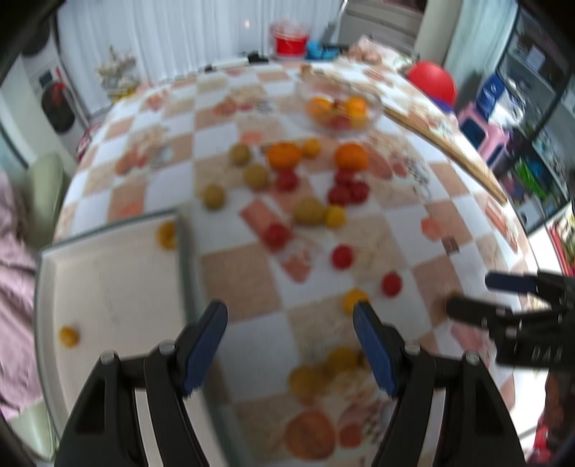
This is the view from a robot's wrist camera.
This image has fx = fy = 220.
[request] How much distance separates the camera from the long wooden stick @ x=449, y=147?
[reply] 278 mm.
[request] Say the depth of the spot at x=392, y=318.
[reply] 176 mm.
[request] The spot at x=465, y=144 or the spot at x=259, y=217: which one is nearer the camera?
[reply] The spot at x=259, y=217.
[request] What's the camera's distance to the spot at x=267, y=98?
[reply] 314 mm.
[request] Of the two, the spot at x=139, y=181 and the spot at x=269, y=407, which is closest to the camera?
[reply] The spot at x=269, y=407.
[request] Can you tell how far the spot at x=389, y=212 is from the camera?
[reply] 224 mm.
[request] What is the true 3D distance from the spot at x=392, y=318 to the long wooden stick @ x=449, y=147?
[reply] 310 mm.
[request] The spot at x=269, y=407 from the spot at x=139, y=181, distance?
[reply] 289 mm.
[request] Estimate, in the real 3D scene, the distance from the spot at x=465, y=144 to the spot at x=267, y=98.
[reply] 392 mm.
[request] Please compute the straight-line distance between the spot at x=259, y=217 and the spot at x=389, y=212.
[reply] 140 mm.
